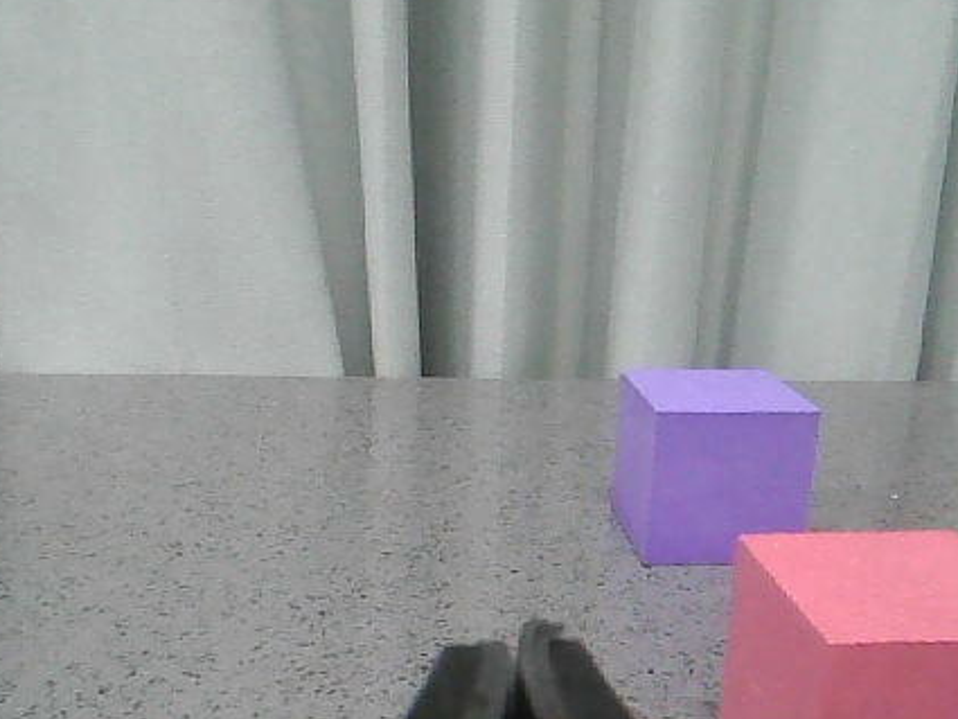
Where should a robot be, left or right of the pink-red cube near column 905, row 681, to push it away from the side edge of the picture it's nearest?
Right.
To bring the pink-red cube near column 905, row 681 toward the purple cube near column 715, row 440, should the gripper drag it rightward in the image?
No.
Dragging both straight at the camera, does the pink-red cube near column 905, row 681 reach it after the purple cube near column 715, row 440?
No.
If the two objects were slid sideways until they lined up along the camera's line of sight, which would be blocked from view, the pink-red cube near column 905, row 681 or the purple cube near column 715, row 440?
The purple cube.
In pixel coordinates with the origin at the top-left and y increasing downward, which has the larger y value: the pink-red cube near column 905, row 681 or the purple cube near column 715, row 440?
The pink-red cube.
